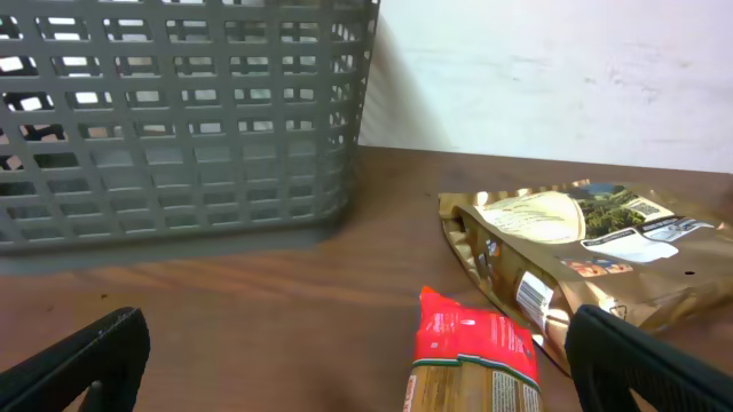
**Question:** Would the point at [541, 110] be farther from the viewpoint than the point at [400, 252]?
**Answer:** Yep

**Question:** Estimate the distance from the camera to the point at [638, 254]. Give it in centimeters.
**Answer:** 30.4cm

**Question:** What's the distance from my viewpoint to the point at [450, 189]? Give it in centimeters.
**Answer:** 51.7cm

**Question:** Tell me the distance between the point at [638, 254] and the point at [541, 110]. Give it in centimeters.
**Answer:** 33.5cm

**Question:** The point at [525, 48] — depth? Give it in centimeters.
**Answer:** 53.3cm

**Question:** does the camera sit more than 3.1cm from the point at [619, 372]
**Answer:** Yep

